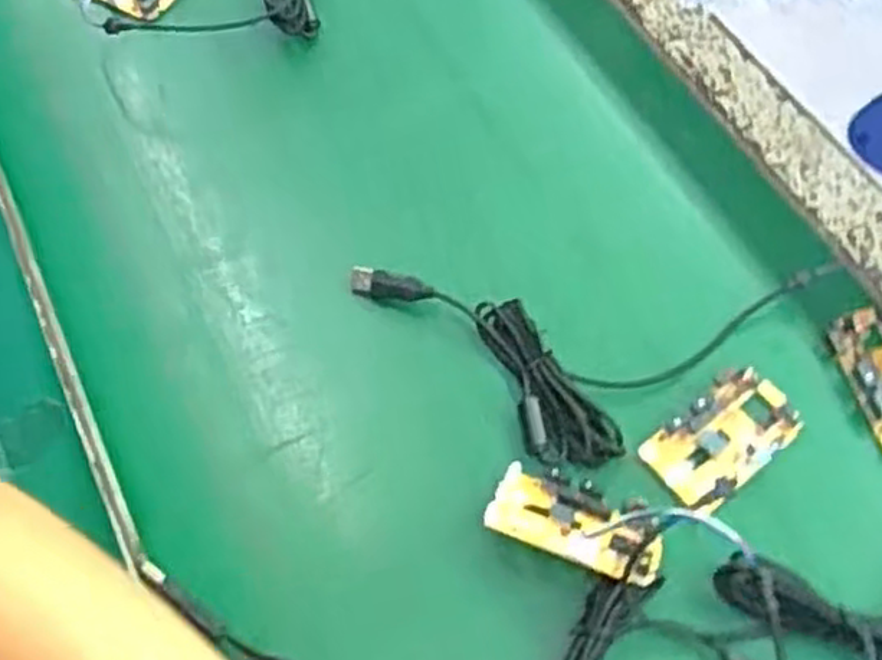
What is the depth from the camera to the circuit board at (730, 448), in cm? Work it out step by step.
Edge pixels: (666, 491), (780, 390)
True span parallel to the image plane ≈ 7.6 cm
Apparent span = sqrt((780 - 666)^2 + (491 - 390)^2) = 152 px
Focal length ≈ 950 px
Depth = focal length * true span / apparent span = 950 * 7.6 / 152 = 47.5 cm
